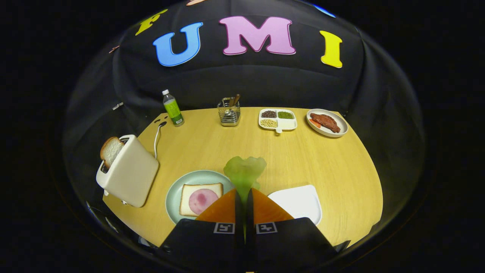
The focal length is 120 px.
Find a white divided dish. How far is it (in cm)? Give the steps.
Location: (287, 123)
Edges: (258, 120), (296, 121)
Apparent span = sqrt((296 - 258)^2 + (121 - 120)^2) = 38 px
Physical span: about 16.4 cm
Depth = focal length * physical span / apparent span = 120 * 16.4 / 38 = 51.8 cm
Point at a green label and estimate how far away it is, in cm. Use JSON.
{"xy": [171, 106], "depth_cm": 48.9}
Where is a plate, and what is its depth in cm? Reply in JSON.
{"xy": [204, 176], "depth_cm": 31.9}
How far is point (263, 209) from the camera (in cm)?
9.3
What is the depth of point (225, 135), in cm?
48.6
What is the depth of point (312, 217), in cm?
20.7
